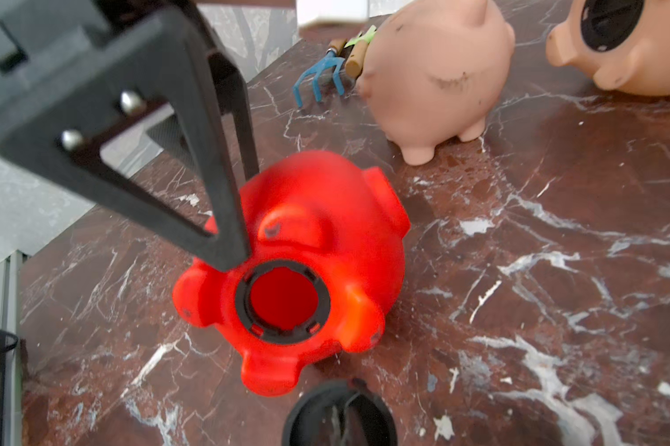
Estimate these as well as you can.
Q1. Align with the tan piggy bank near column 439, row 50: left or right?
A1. Right.

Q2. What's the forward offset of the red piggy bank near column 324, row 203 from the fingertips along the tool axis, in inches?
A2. About 2.4 inches, forward only.

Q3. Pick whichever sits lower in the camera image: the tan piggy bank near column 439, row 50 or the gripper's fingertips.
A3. The gripper's fingertips are lower in the camera image.

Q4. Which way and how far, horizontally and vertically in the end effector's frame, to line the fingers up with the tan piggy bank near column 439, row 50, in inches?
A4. Shift 2.7 inches to the right and 4.4 inches up.

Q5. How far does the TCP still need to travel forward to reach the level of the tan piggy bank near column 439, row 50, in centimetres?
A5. The tan piggy bank near column 439, row 50: 18.0 centimetres.

